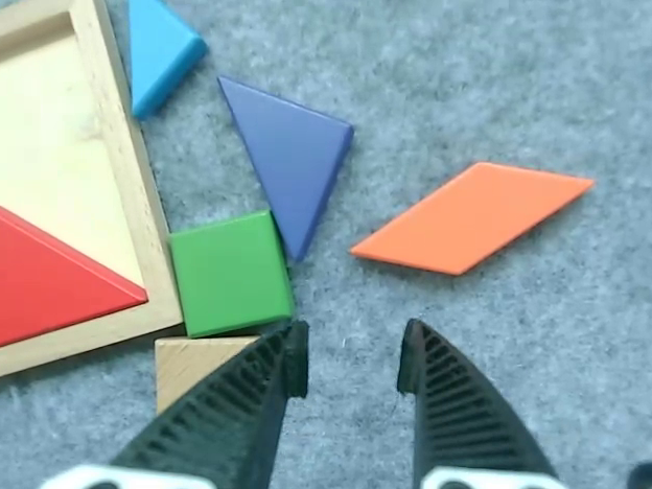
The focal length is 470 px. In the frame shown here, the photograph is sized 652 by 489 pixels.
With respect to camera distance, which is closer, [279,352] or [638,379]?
[279,352]

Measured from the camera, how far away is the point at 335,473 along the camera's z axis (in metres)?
0.162

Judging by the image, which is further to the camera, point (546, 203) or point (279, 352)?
point (546, 203)

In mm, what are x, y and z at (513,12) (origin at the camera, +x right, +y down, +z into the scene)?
(62, -77, 155)

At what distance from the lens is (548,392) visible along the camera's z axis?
0.153 meters

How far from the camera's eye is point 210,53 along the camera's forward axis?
16.9 centimetres

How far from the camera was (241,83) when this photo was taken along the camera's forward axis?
0.160 m

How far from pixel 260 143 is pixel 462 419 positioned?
0.107 metres

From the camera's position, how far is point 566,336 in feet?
0.500

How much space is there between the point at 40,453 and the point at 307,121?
6.04 inches

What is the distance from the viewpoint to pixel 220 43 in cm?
16.9

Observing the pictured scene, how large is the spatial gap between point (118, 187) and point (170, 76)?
0.042 meters

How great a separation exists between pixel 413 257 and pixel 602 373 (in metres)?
0.072

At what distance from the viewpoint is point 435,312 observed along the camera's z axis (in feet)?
0.519

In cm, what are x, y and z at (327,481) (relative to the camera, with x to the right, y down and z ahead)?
(0.1, 8.1, 16.2)

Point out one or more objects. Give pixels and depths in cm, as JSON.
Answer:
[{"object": "green square", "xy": [232, 272], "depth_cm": 15.7}, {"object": "blue triangle", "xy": [159, 49], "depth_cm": 16.2}, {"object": "orange parallelogram", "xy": [471, 215], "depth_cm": 14.8}, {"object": "purple triangle", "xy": [288, 153], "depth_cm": 15.6}]

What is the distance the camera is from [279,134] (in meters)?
0.156
